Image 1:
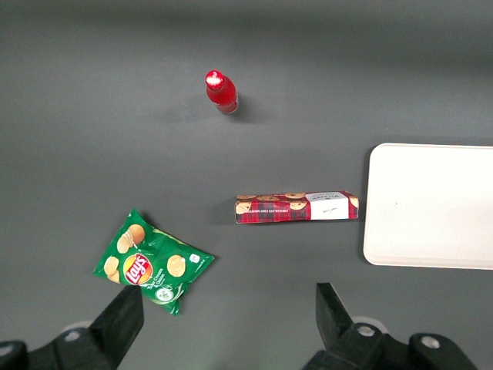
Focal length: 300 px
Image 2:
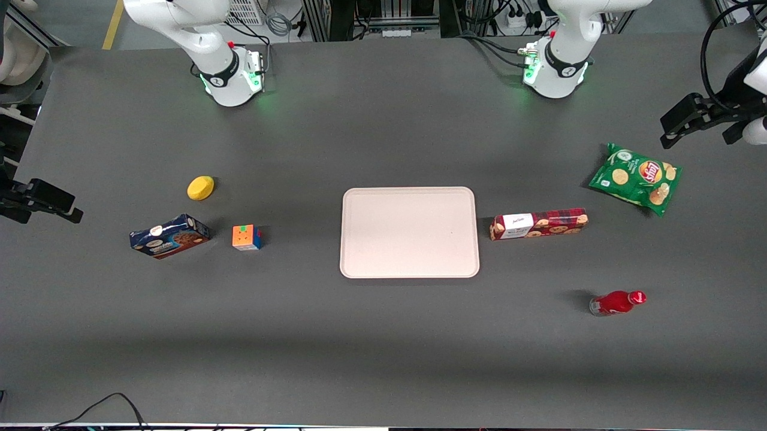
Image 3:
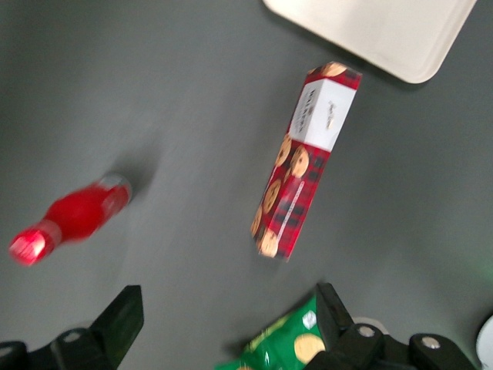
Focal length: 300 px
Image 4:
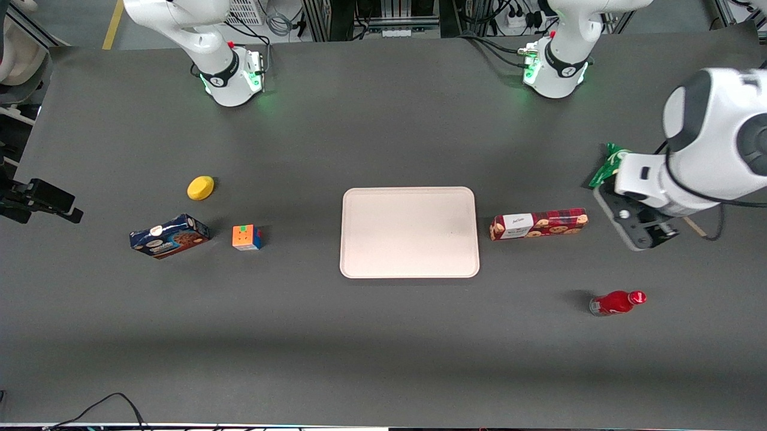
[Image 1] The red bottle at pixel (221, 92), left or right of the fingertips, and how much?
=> 2.7 centimetres left
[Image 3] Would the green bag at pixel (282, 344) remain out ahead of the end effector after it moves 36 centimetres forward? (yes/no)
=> no
